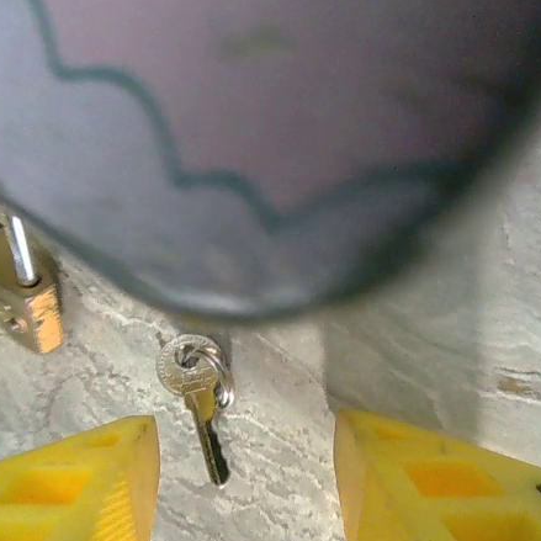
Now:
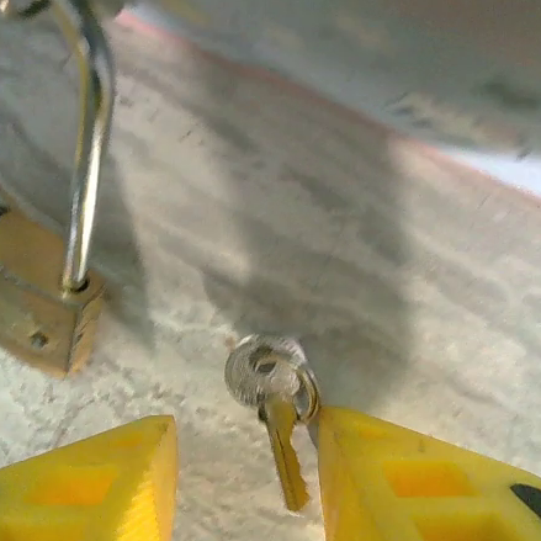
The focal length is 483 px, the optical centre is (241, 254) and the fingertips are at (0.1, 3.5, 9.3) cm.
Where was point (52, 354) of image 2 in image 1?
[25, 335]
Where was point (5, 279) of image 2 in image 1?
out of view
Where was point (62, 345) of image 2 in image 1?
[26, 328]
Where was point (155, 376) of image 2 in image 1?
[110, 359]
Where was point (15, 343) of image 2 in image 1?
[3, 325]
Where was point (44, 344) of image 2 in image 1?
[18, 326]
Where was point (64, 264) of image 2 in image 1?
[15, 267]
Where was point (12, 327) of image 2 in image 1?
[0, 313]
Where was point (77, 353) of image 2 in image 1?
[41, 335]
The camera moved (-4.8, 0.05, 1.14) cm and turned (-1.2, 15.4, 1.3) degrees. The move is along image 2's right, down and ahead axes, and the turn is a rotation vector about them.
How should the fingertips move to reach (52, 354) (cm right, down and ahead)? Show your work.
Match in image 1: (25, 335)
Lens distortion: small
With the camera's turn undone = (25, 335) rotated by (1.2, -15.4, -1.3) degrees = (-153, 346)
Parallax in x = -153 − 52 = -205 px
Pixels from centre = -153 − 241 = -394 px
Depth = (focal length × move right − pixels from centre × move ahead) ÷ parallax = (483 × (-4.8) − (-394) × 1.14) ÷ (-205) = (-2318.4 − (-449.16)) ÷ (-205) = -1869.24 ÷ (-205) = 9.1 cm
Right of the camera = (x − centre x) × depth ÷ focal length = (52 − 241) × 9.1 ÷ 483 = -3.6 cm
Down from the camera = (y − centre y) × depth ÷ focal length = (354 − 254) × 9.1 ÷ 483 = 1.9 cm
From the fingertips = (right, down, depth) − fingertips = (-3.6, 1.9, 9.1) − (0.1, 3.5, 9.3) = (-3.7, -1.6, -0.2) cm
If I closed now, would that point be between the fingertips? maybe
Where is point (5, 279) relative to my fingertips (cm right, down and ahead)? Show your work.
Match in image 1: out of view, so can't triangulate
Estimated depth ≈ 8.2 cm
Right of the camera = (x − centre x) × depth ÷ focal length = (5 − 241) × 8.2 ÷ 483 = -4.0 cm
Down from the camera = (y − centre y) × depth ÷ focal length = (279 − 254) × 8.2 ÷ 483 = 0.4 cm
From the fingertips = (right, down, depth) − fingertips = (-4.0, 0.4, 8.2) − (0.1, 3.5, 9.3) = (-4.1, -3.1, -1.1) cm
If I closed now, would that point be between the fingertips? no
